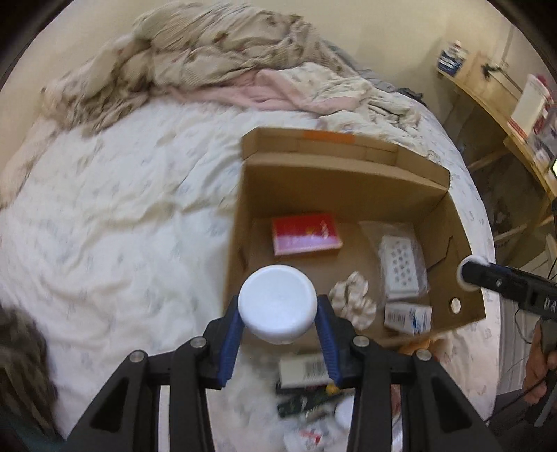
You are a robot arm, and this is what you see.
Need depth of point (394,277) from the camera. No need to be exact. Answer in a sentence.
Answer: The depth at point (394,277) is 26 centimeters.
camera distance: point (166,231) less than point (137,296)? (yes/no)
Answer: No.
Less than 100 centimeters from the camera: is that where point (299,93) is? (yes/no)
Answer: Yes.
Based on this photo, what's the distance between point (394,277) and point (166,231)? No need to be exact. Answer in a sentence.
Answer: The 3D distance between point (394,277) and point (166,231) comes to 33 centimeters.
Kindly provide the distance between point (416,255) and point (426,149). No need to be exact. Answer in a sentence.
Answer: A string stretched from point (416,255) to point (426,149) would measure 32 centimeters.
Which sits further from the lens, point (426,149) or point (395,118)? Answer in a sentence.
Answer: Seen from the camera, of point (395,118) and point (426,149) the further one is point (395,118).
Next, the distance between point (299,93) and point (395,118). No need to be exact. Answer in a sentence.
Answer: From point (299,93) to point (395,118) it is 28 centimeters.
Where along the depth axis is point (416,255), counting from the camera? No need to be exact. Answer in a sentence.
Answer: The distance from the camera to point (416,255) is 27 centimeters.
